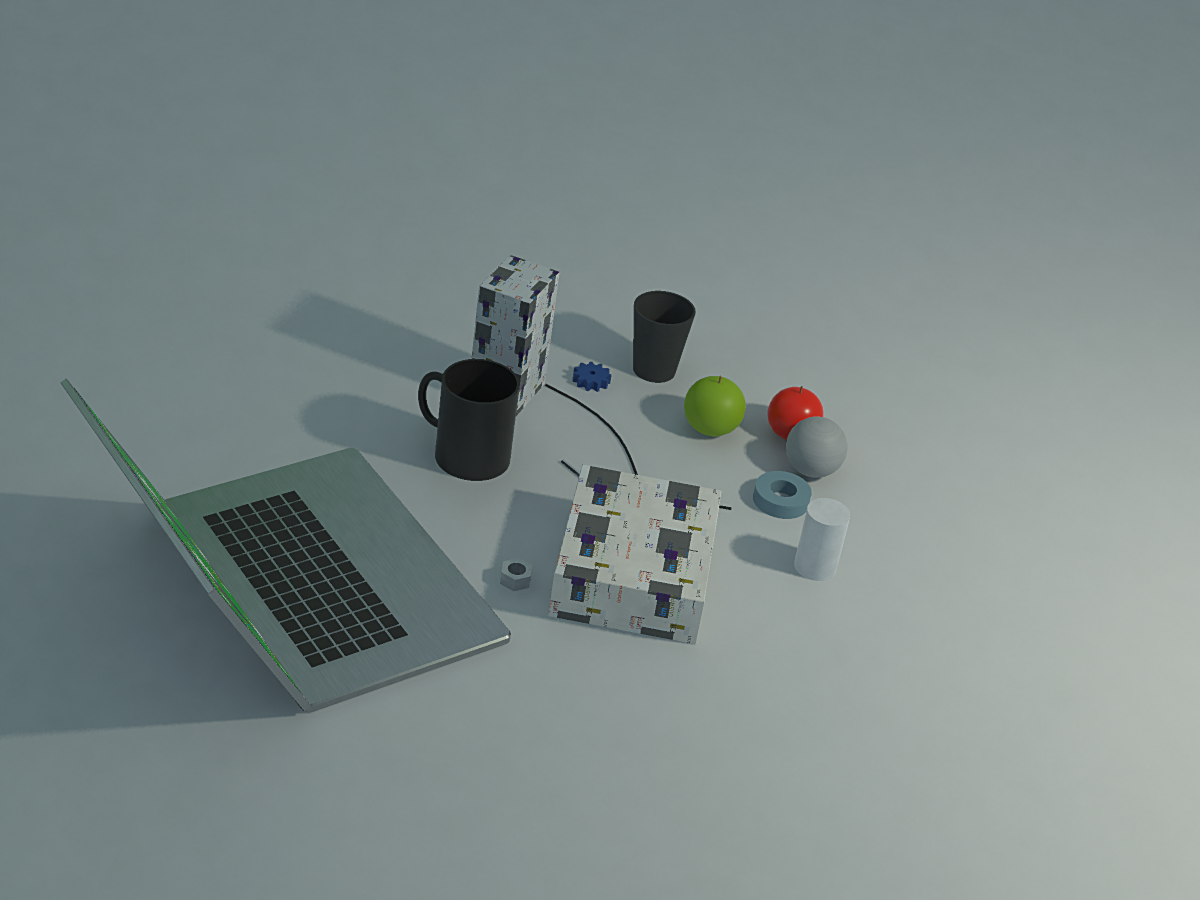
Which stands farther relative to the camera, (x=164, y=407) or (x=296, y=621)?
(x=164, y=407)

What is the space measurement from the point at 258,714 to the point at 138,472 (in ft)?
0.925

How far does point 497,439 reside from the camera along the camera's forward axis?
89.23 inches

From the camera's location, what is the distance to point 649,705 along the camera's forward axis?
6.670ft

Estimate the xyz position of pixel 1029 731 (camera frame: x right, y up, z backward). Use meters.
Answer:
(0.451, -0.296, -2.073)

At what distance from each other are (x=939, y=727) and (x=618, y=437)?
559 millimetres

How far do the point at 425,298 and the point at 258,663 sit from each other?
72.0 cm

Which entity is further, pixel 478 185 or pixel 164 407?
pixel 478 185

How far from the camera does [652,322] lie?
2.433 metres

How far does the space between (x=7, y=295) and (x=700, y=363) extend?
879 mm

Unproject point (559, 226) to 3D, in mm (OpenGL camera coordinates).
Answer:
(-57, 314, -2775)

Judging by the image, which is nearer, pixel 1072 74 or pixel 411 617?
pixel 411 617

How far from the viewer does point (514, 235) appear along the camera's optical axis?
274.0cm

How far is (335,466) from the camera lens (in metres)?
2.263

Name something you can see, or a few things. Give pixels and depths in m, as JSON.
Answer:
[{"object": "box", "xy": [636, 554], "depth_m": 2.126}]

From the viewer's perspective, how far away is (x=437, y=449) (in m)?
2.302

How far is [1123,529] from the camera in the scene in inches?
93.47

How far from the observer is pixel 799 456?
2341 mm
